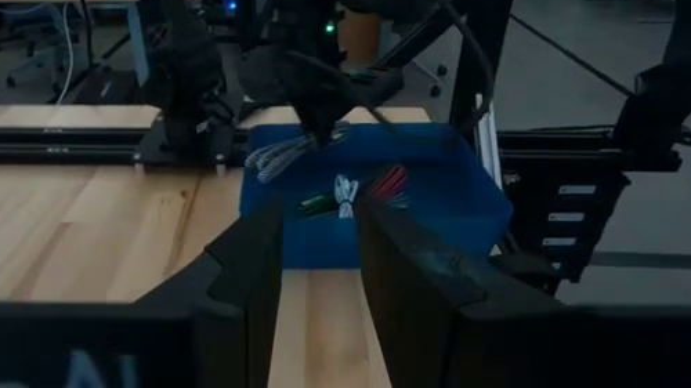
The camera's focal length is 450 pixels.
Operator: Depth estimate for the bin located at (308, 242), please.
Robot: 41.8 centimeters
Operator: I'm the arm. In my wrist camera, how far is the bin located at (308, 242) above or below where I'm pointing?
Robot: 17.4 centimeters down
